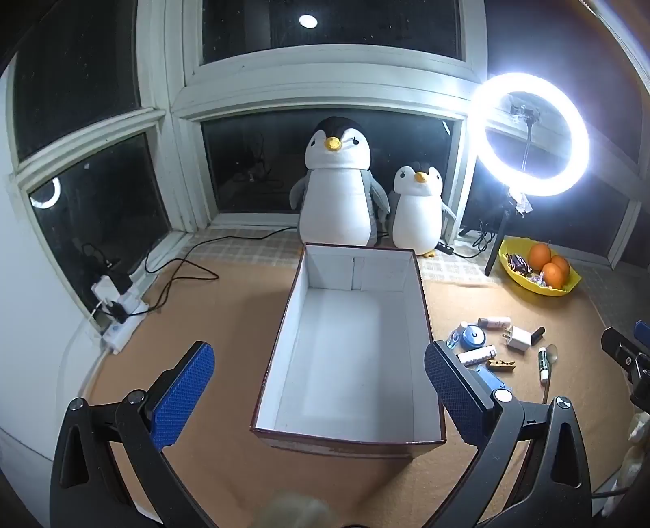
distance camera to the box at column 349, row 345:
0.380 m
distance camera to the surface at column 252, row 252:
0.581 m
distance camera to the surface at column 251, row 442:
0.261 m
distance camera to the surface at column 448, row 159:
0.507 m
distance camera to the surface at column 459, row 401:
0.073 m
distance camera to the surface at column 161, row 235:
0.604 m
distance between the box at column 349, row 345 and the surface at column 448, row 159:
0.485 m
nearest pick (the surface at column 482, row 147, the surface at column 214, row 436):
The surface at column 214, row 436
